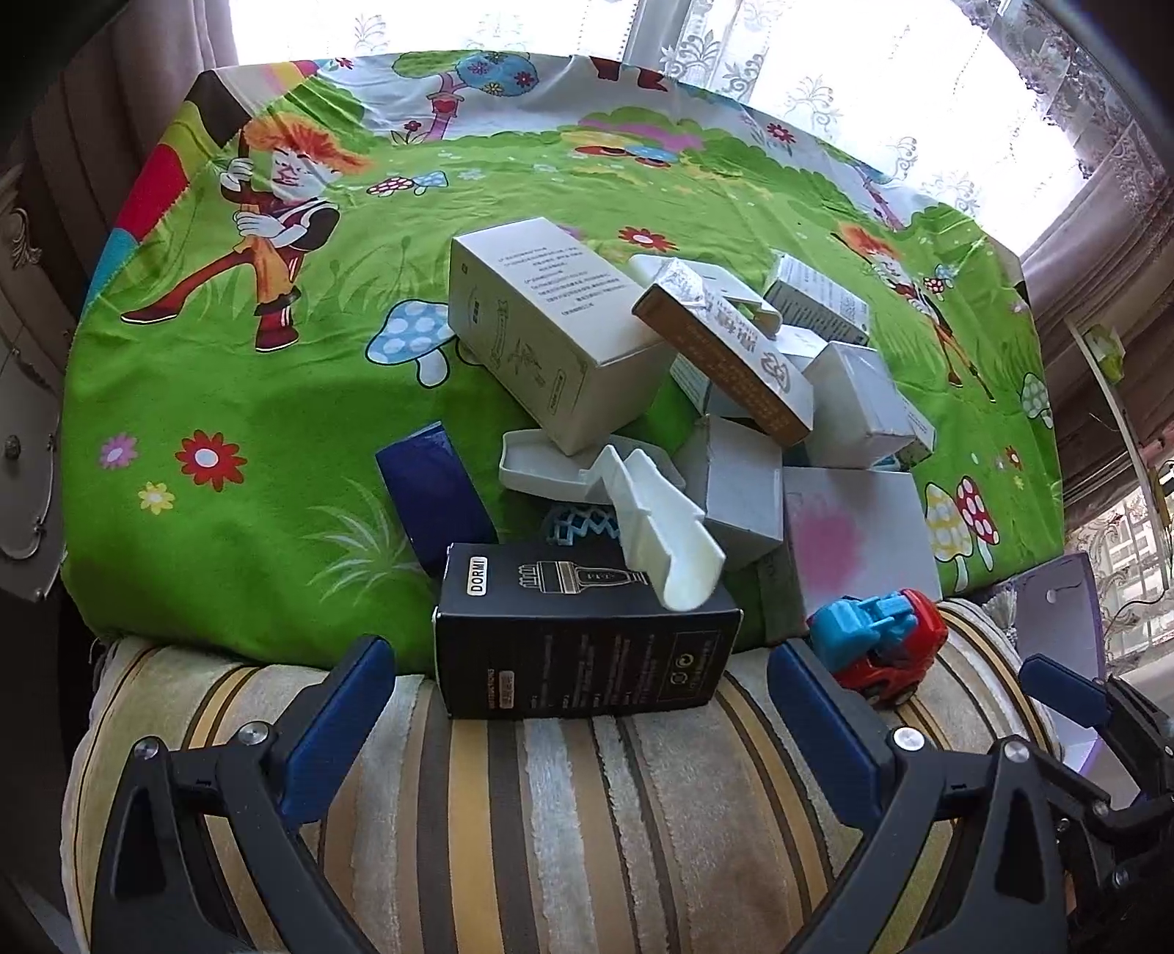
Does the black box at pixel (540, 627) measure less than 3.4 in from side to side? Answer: Yes.
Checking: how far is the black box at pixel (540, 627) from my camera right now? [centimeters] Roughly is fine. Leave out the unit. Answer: 11
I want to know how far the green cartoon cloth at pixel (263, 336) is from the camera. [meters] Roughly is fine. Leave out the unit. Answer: 0.19
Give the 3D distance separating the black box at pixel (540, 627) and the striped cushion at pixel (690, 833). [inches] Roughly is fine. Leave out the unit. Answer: 3
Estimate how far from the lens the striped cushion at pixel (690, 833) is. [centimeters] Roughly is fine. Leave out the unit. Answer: 9
